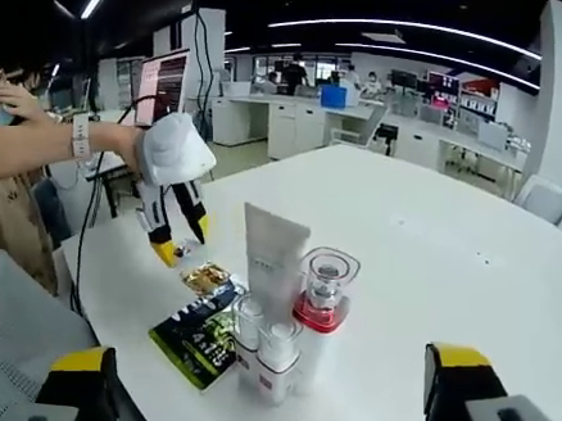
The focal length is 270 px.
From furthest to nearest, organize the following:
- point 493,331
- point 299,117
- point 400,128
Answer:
point 299,117 → point 400,128 → point 493,331

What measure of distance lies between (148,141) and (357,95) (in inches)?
132.48

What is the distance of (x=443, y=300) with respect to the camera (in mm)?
361

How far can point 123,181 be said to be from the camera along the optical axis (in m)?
2.429

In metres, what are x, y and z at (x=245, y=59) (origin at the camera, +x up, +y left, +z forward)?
(3.247, 0.723, 5.133)

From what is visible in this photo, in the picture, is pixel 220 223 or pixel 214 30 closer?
pixel 220 223

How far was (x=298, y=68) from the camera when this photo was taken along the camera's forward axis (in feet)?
14.912

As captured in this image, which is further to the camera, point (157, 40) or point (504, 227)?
point (157, 40)

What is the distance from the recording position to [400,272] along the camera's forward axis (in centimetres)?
42.6

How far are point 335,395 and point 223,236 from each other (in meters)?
0.350

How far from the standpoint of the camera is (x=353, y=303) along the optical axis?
363 millimetres

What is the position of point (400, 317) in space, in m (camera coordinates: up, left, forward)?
(-0.149, -0.172, 0.335)

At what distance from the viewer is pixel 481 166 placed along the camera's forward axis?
337.2 cm

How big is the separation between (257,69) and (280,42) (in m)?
0.821

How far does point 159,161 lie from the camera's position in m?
0.256

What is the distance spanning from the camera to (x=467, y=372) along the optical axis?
0.215 ft

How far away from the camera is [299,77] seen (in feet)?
14.640

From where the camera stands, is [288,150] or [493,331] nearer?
[493,331]

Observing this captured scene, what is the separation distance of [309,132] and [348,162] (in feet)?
6.301

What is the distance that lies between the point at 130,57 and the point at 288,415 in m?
5.641

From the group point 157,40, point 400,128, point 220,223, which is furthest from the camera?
point 157,40

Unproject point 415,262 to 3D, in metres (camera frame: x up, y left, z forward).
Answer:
(-0.092, -0.249, 0.452)

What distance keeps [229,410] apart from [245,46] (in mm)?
6128
